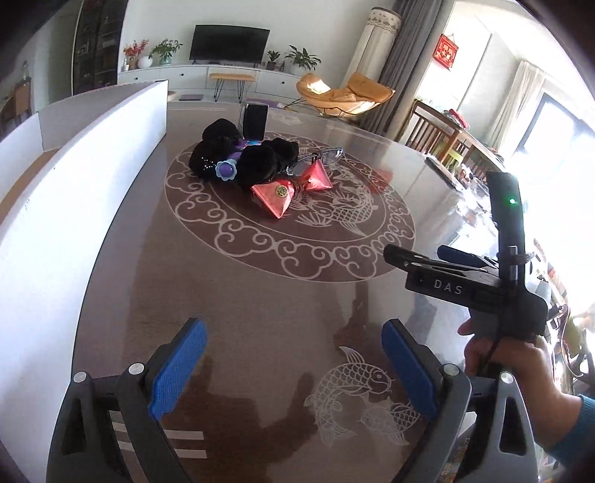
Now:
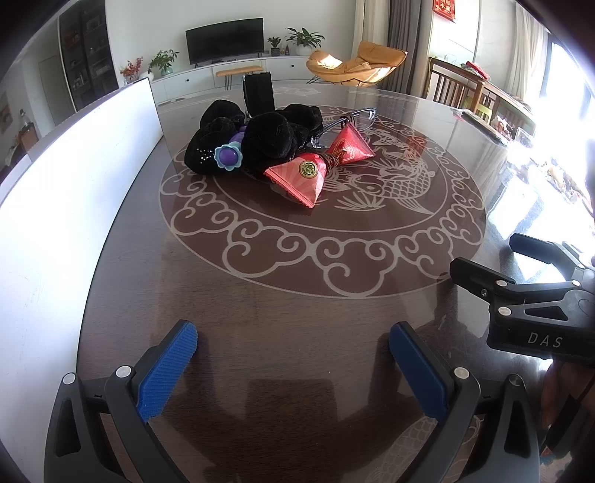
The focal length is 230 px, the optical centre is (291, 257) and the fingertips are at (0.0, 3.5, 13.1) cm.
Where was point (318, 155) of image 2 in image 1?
[290, 181]
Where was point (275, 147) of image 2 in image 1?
[261, 171]
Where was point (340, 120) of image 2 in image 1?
[312, 156]
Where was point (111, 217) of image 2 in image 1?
[121, 197]
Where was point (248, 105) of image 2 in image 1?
[244, 128]
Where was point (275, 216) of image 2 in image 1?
[253, 219]
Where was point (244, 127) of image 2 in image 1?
[239, 147]
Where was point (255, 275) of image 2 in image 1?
[236, 256]
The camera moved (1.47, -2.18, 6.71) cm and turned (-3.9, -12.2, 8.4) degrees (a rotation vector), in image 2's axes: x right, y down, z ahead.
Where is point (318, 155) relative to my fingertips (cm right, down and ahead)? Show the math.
Same point in image 1: (290, 181)
Lens distortion: small
With the camera's turn undone = (290, 181) rotated by (3.9, 12.2, -8.4) degrees = (327, 159)
Parallax in x = 327 - 318 = 9 px, too small to triangulate
Depth by eye: about 17.2 cm
Right of the camera: about 2.2 cm
Down from the camera: about -8.3 cm
From the fingertips = (right, down, depth) - fingertips = (2.2, -8.3, 17.2) - (0.0, 3.5, 13.1) = (2.2, -11.8, 4.1) cm
If I closed now, would that point be between the fingertips? no
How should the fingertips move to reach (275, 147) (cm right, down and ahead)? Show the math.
Same point in image 1: (261, 171)
Lens distortion: too large to triangulate
Depth by eye: about 15.9 cm
Right of the camera: about -1.3 cm
Down from the camera: about -8.3 cm
From the fingertips = (right, down, depth) - fingertips = (-1.3, -8.3, 15.9) - (0.0, 3.5, 13.1) = (-1.3, -11.8, 2.8) cm
If I closed now, would that point be between the fingertips? no
